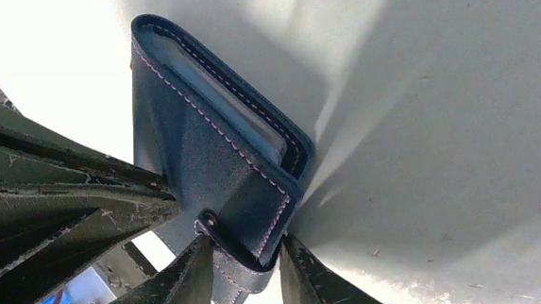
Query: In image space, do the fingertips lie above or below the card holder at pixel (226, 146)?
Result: below
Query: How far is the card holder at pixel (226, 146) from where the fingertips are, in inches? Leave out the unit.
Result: 1.7
